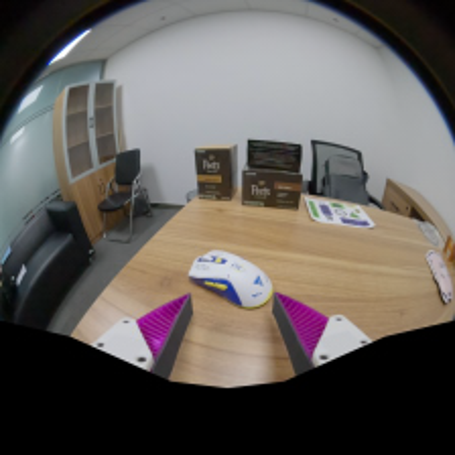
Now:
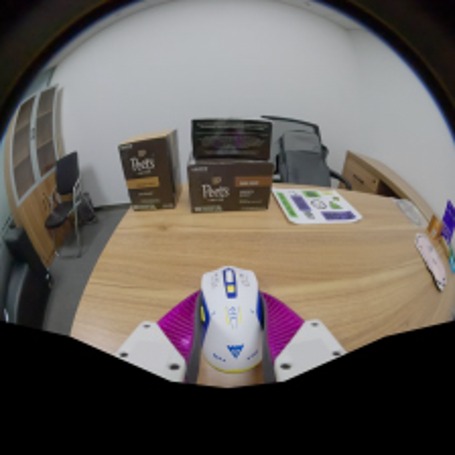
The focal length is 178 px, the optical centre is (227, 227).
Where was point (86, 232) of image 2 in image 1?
[139, 223]
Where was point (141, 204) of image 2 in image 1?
[205, 194]
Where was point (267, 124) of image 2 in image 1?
[298, 146]
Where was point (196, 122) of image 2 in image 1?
[250, 142]
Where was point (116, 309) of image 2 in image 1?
[176, 249]
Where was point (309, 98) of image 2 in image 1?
[355, 125]
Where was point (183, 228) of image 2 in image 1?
[234, 212]
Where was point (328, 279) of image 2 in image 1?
[330, 256]
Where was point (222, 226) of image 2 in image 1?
[262, 215]
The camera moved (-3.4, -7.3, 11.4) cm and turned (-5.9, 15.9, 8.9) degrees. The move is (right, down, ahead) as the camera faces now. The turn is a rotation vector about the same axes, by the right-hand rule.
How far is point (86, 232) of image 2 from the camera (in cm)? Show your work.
In image 1: (139, 223)
Lens distortion: too large to triangulate
Depth by eye ≈ 141.8 cm
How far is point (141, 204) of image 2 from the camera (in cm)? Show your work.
In image 1: (205, 194)
Lens distortion: too large to triangulate
Depth by eye ≈ 32.9 cm
